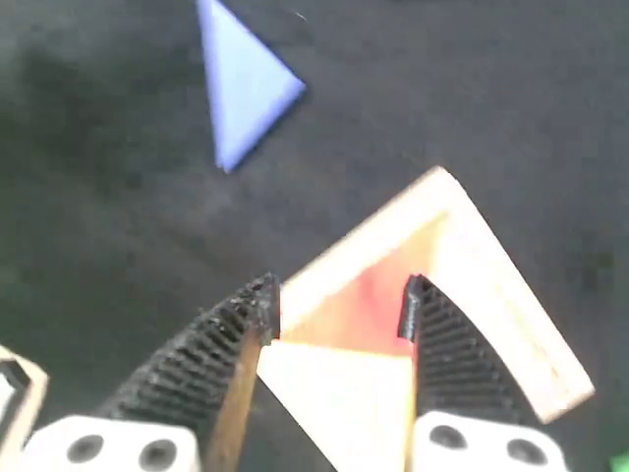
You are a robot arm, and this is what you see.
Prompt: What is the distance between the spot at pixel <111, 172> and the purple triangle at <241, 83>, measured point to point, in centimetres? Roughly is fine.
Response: 7 centimetres

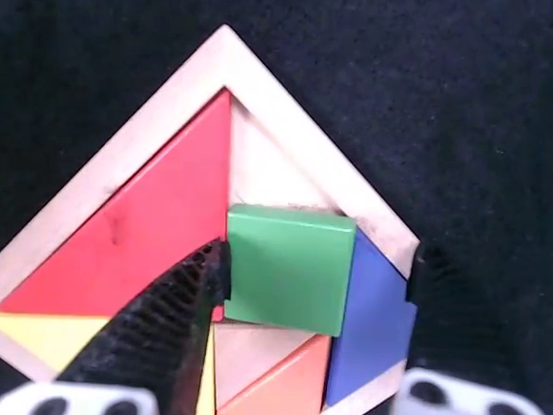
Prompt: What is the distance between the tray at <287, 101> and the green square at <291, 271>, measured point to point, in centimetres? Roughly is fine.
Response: 5 centimetres

